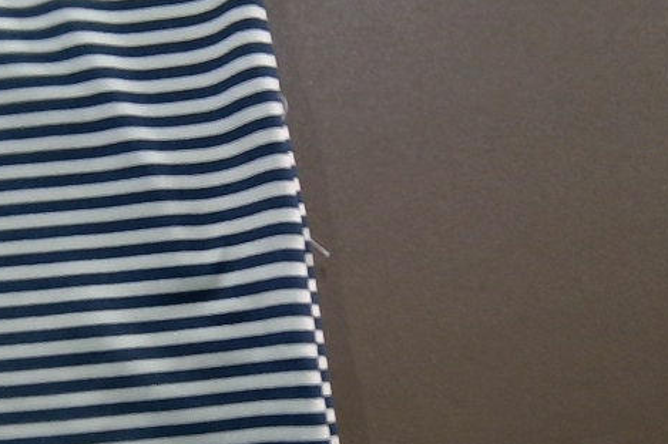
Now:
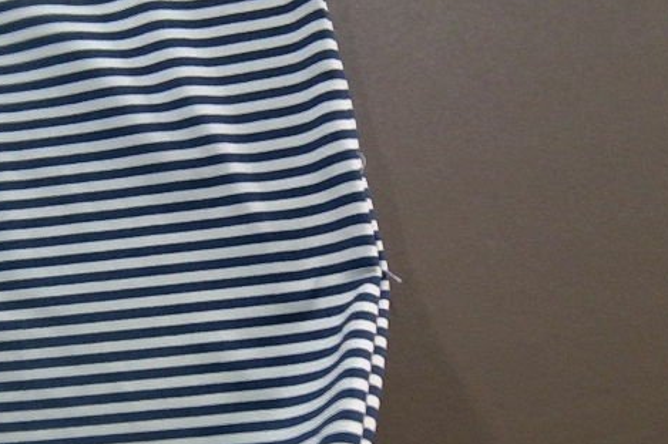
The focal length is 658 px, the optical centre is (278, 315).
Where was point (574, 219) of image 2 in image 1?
[542, 184]
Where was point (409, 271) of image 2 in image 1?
[350, 241]
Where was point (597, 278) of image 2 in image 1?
[570, 252]
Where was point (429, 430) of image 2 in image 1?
[374, 434]
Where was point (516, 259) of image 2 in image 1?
[476, 229]
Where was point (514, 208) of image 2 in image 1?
[473, 170]
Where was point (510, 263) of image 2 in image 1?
[469, 234]
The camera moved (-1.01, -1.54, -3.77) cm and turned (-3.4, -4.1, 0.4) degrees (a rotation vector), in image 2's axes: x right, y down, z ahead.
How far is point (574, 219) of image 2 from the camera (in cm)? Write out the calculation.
Match in image 1: (542, 184)
Lens distortion: small
Without the rotation = (542, 184) rotated by (3.4, 4.1, -0.4) degrees = (602, 136)
Disparity in y = 136 - 219 = -83 px
Pixels from centre = 136 - 315 = -179 px
Depth = (focal length * move down - pixels from centre * move ahead) / disparity = (658 * (-1.54) - (-179) * (-3.77)) / (-83) = (-1013.32 - 674.83) / (-83) = -1688.15 / (-83) = 20.3 cm
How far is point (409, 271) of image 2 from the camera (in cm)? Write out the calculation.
Match in image 1: (350, 241)
Lens distortion: small
Without the rotation = (350, 241) rotated by (3.4, 4.1, -0.4) degrees = (398, 199)
Disparity in y = 199 - 271 = -72 px
Pixels from centre = 199 - 315 = -116 px
Depth = (focal length * move down - pixels from centre * move ahead) / disparity = (658 * (-1.54) - (-116) * (-3.77)) / (-72) = (-1013.32 - 437.32) / (-72) = -1450.64 / (-72) = 20.1 cm
